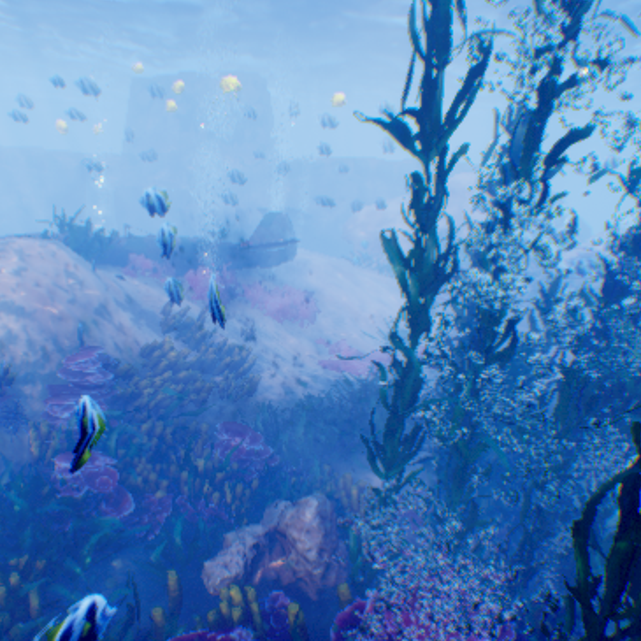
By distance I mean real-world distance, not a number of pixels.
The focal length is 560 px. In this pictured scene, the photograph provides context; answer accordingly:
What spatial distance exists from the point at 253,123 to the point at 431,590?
34934 mm

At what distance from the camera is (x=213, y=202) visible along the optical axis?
114 ft

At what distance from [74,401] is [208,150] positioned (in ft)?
97.0

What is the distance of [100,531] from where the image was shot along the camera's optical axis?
26.2 feet

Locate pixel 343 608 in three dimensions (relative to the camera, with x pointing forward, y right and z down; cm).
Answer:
(571, 22, 303)

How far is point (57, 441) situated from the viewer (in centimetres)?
913

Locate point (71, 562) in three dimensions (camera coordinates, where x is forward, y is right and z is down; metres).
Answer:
(7.08, -3.45, 3.36)

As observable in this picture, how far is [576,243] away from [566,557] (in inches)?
1309

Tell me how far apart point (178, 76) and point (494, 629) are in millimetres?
38105

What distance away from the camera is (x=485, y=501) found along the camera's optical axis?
30.6ft

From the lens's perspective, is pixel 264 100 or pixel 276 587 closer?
pixel 276 587

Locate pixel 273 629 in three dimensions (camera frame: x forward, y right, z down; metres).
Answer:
(6.19, -0.56, 3.59)

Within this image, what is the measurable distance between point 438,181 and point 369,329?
15.2 m

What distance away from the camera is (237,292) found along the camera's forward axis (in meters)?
18.6

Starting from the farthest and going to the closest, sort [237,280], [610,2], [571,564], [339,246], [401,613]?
[339,246], [610,2], [237,280], [571,564], [401,613]

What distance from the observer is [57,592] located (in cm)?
695

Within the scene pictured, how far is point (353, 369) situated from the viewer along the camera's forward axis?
16.9 meters

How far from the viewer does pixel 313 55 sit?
3830 centimetres

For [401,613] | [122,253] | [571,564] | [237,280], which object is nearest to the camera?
[401,613]

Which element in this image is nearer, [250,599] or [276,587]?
[250,599]

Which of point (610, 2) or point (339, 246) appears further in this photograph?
point (339, 246)

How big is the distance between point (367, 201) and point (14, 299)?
26686 millimetres

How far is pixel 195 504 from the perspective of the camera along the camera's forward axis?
9.20 metres
